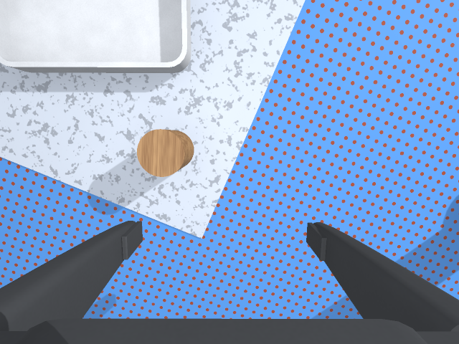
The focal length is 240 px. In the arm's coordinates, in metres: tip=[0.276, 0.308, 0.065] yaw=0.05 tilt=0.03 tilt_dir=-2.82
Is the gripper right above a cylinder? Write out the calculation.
Cylinder: pixel (164, 152)
Going straight down, the gripper lands at: (228, 184)
Offset right in the picture ≈ -0.049 m
Offset up in the picture ≈ 0.037 m
Picture right, in the arm's axes = (cos(yaw), sin(yaw)) = (cos(0.05), sin(0.05)) = (0.999, 0.050)
Picture up, in the arm's axes = (-sin(yaw), cos(yaw)) = (-0.050, 0.999)
Move = offset right * picture right + offset up * picture up = -0.049 * (0.999, 0.050) + 0.037 * (-0.050, 0.999) = (-0.051, 0.035) m
Target = tip + move = (0.276, 0.308) + (-0.051, 0.035) = (0.225, 0.343) m
Length of the move = sqrt((-0.051)^2 + 0.035^2) = 0.062 m
Lined up (within 0.02 m)? 0.062 >= 0.02, so no
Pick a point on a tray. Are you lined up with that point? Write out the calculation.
Tray: pixel (95, 36)
Going straight down, the gripper lands at: (228, 184)
Offset right in the picture ≈ -0.120 m
Offset up in the picture ≈ 0.137 m
Picture right, in the arm's axes = (cos(yaw), sin(yaw)) = (cos(0.05), sin(0.05)) = (0.999, 0.050)
Picture up, in the arm's axes = (-sin(yaw), cos(yaw)) = (-0.050, 0.999)
Move = offset right * picture right + offset up * picture up = -0.120 * (0.999, 0.050) + 0.137 * (-0.050, 0.999) = (-0.127, 0.131) m
Target = tip + move = (0.276, 0.308) + (-0.127, 0.131) = (0.149, 0.439) m
Length of the move = sqrt((-0.127)^2 + 0.131^2) = 0.182 m
Lined up (within 0.02 m)? 0.182 >= 0.02, so no
